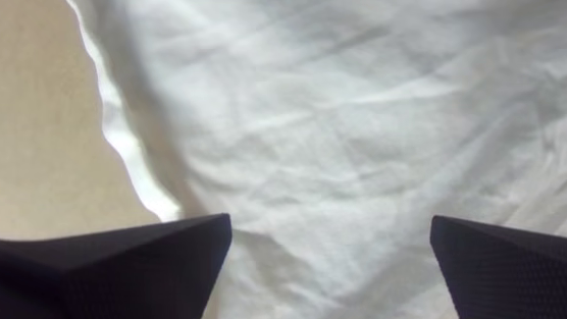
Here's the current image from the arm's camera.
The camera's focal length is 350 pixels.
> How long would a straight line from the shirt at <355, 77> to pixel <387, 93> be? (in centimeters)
Approximately 1.6 cm.
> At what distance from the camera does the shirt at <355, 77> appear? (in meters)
0.148 m.
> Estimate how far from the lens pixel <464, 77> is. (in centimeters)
I'd say 14.5 cm.
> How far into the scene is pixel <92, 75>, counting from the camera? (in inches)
Close to 6.1 in.
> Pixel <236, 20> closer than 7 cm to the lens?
No
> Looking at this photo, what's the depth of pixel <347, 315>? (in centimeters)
It's 16.3 cm away.
